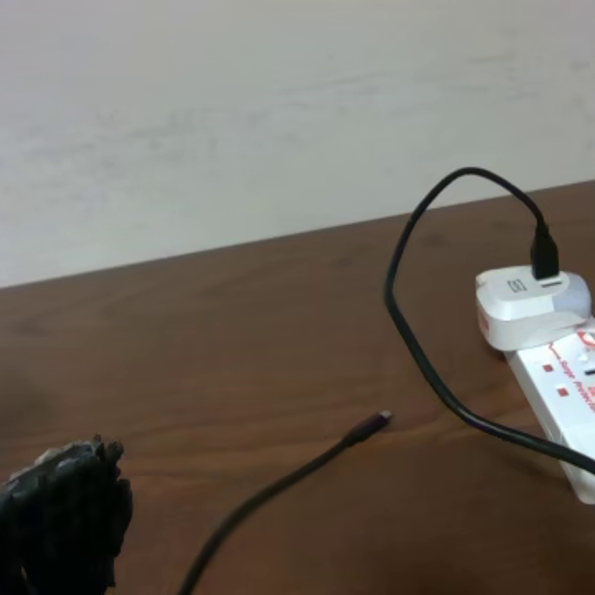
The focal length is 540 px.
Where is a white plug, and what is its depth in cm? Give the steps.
Pixel: (531, 311)
Opposite edges: (480, 314), (589, 297)
Apparent span = √((589 − 480)² + (314 − 297)²) = 110 px
Real span ≈ 6.9 cm
Distance from the camera = focal length × real span ÷ apparent span = 540 × 6.9 ÷ 110 = 33.9 cm
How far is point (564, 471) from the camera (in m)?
0.288
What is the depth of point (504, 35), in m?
0.533
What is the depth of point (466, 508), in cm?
27.9
